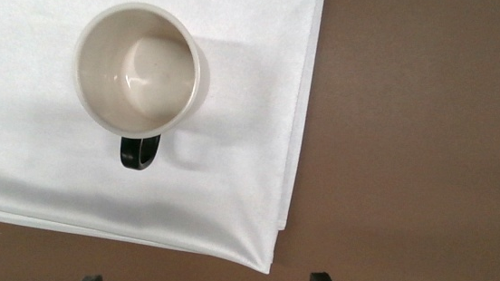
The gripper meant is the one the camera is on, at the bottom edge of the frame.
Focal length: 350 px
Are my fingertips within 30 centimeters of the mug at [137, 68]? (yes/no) Yes.
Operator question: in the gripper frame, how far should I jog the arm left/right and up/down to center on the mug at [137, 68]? Left: 7.7 centimeters, up: 11.8 centimeters.
